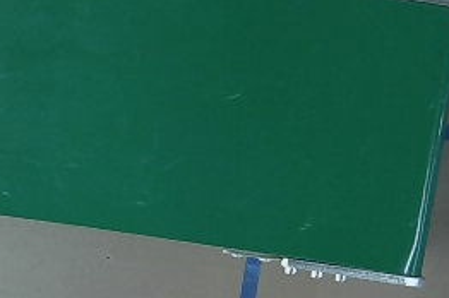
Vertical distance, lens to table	50.3cm
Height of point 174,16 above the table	7.1cm
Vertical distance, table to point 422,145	7.1cm
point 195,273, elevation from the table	0.0cm
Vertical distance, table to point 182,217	7.2cm
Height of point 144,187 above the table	7.1cm
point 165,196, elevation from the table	7.2cm
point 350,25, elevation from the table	7.2cm
